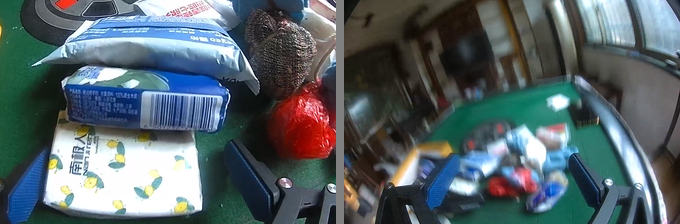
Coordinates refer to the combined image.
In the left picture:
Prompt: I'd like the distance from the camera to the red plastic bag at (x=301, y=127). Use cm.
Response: That's 8.0 centimeters.

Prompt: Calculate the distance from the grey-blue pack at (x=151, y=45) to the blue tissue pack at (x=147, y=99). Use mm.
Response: Approximately 29 millimeters.

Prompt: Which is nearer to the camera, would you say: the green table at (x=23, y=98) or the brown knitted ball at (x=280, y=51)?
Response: That would be the brown knitted ball.

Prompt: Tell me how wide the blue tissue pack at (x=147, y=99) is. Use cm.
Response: It measures about 2.8 centimeters.

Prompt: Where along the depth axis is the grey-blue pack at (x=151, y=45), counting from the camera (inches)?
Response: Approximately 3.8 inches.

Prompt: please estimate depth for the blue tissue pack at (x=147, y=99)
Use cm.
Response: About 8.3 centimeters from the camera.

